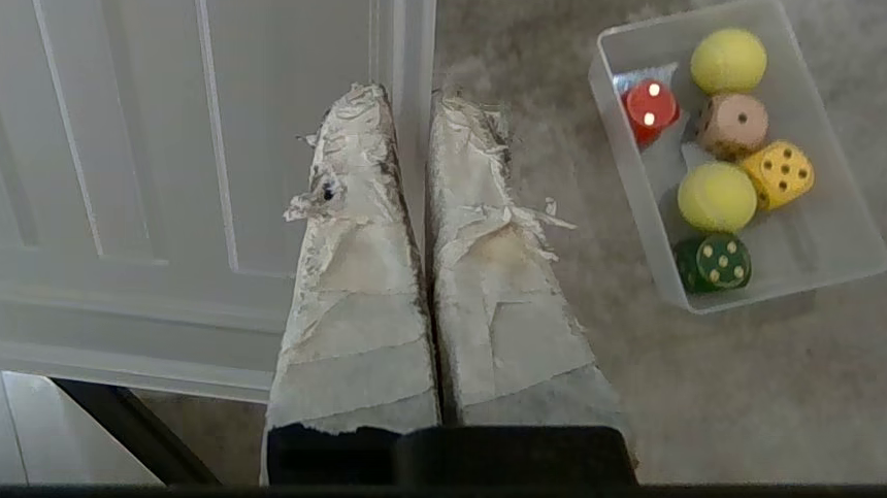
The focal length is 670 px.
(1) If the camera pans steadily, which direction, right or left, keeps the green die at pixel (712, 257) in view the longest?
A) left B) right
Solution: B) right
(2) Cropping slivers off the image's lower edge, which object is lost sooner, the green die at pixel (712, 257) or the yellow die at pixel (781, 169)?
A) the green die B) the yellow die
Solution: A) the green die
